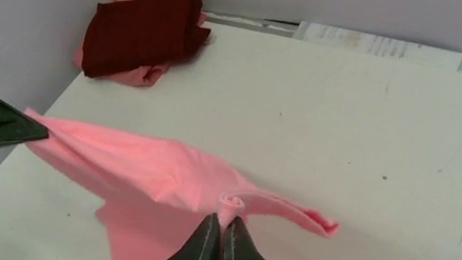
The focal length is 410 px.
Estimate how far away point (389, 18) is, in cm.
69.4
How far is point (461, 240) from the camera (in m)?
0.51
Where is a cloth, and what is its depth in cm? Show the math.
Pixel: (153, 30)
Opposite edges: (84, 45), (198, 18)
Apparent size = √((198 - 84)² + (45 - 18)²) = 117 px
True size ≈ 25.1 cm
Distance from the camera = focal length × true size / apparent size = 410 × 25.1 / 117 = 88.0 cm
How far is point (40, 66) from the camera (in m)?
0.90
